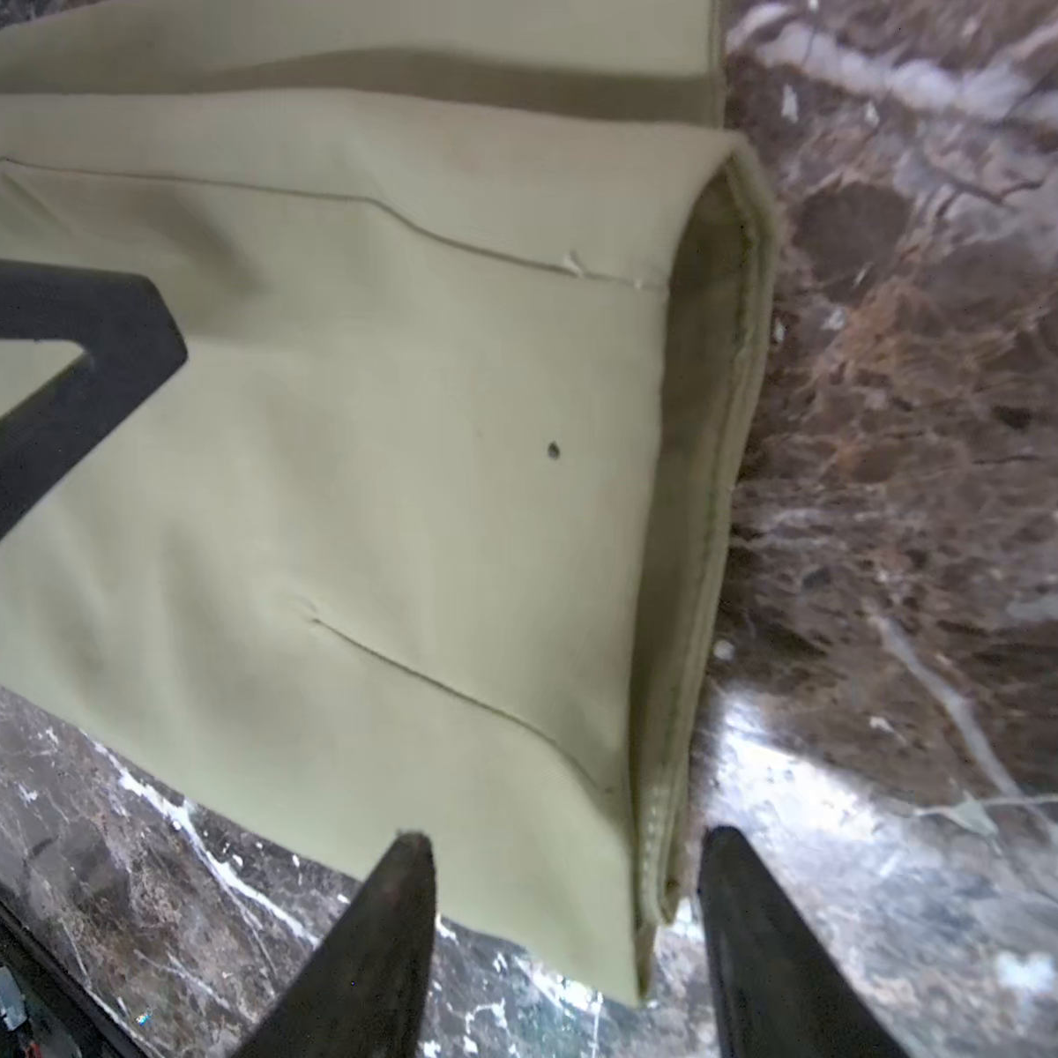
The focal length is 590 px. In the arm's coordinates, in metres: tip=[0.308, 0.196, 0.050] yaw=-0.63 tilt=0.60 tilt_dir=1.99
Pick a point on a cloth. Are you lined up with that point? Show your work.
Cloth: at (361, 589)
Going straight down, the gripper lands at: (626, 785)
Gap right in the picture ~ -0.062 m
Gap up in the picture ~ 0.030 m
Picture right, in the arm's axes = (cos(yaw), sin(yaw)) = (cos(-0.63), sin(-0.63)) = (0.808, -0.589)
Picture up, in the arm's axes = (-sin(yaw), cos(yaw)) = (0.589, 0.808)
Move = gap right * picture right + gap up * picture up = -0.062 * (0.808, -0.589) + 0.030 * (0.589, 0.808) = (-0.032, 0.061) m
New position = tip + move = (0.308, 0.196) + (-0.032, 0.061) = (0.276, 0.257) m
Length of the move = sqrt((-0.032)**2 + 0.061**2) = 0.069 m
Lined up (within 0.02 m)? 0.069 >= 0.02, so no
